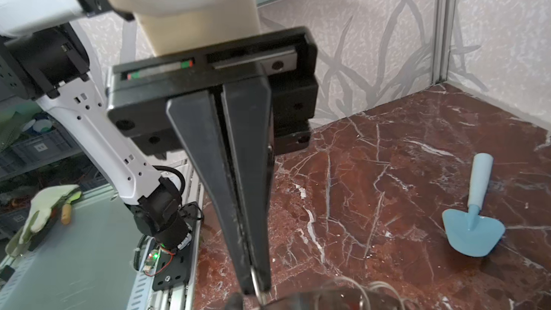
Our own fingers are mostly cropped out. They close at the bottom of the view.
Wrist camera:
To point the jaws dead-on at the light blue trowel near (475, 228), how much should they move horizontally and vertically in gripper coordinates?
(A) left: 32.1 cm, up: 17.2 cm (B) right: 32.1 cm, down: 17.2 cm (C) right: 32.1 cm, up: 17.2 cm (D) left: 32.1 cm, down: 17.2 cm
(B) right: 32.1 cm, down: 17.2 cm

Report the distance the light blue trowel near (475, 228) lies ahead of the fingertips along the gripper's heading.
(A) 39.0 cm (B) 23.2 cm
(B) 23.2 cm

